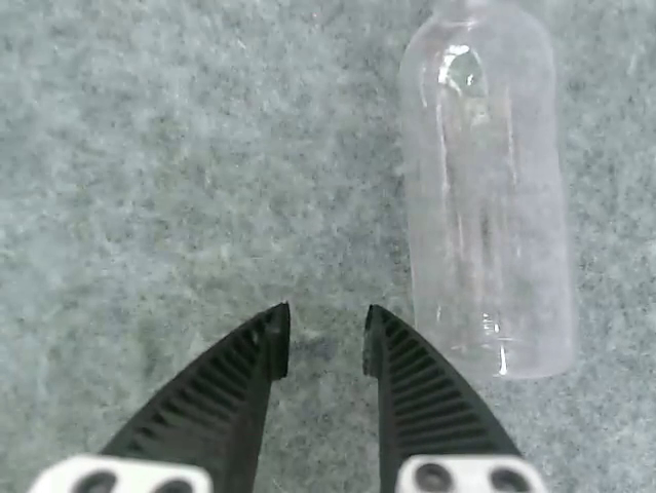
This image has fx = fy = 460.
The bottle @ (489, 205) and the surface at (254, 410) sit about 10 centimetres from each other.
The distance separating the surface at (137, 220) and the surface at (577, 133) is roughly 15 centimetres.
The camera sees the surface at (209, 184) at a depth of 13 centimetres.
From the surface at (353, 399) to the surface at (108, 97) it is 11 centimetres.
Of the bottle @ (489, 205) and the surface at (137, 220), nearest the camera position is the surface at (137, 220).
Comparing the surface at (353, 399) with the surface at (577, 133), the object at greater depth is the surface at (577, 133).
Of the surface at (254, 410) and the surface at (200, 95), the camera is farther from the surface at (200, 95).
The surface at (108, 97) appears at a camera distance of 13 centimetres.
